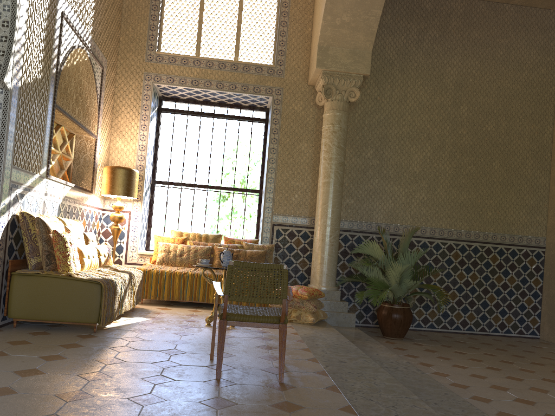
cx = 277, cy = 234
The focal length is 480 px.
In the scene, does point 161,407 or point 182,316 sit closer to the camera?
point 161,407

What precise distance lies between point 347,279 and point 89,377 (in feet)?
23.2

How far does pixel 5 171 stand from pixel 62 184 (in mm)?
2084

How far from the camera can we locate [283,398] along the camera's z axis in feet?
14.4

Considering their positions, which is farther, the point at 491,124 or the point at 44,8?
the point at 491,124

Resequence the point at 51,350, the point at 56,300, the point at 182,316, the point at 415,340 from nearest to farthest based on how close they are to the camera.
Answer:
the point at 51,350
the point at 56,300
the point at 182,316
the point at 415,340

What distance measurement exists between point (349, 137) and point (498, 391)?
688 cm

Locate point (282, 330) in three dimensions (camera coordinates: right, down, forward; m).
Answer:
(0.05, 1.01, 5.10)

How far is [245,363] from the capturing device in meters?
5.60

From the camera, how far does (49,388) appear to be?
13.6 feet

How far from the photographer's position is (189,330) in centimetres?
739

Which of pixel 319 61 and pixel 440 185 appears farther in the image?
pixel 440 185

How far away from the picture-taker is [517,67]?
12.1m

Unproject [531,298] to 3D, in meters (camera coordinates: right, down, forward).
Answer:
(6.35, 1.60, 12.00)

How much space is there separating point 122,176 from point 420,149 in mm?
7042

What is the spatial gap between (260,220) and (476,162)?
5553mm

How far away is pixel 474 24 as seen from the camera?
1201cm

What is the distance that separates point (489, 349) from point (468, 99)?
6092 millimetres

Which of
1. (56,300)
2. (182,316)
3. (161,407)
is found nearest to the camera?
(161,407)

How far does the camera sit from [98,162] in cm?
1029

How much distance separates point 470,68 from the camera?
471 inches

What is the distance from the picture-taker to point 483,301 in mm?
11882

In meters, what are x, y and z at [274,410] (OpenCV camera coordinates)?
(-0.03, 1.48, 4.05)
